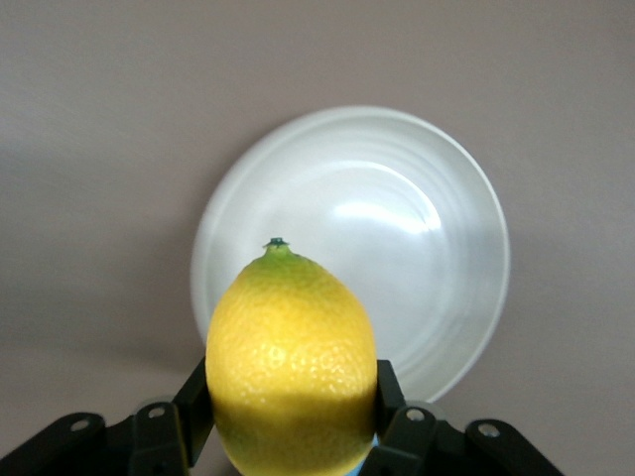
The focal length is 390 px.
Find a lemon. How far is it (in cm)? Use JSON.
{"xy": [292, 357], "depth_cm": 11.8}
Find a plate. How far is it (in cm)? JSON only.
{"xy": [371, 192], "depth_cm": 24.1}
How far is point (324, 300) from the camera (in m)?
0.13
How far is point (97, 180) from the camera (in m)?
0.21
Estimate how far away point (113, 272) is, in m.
0.22
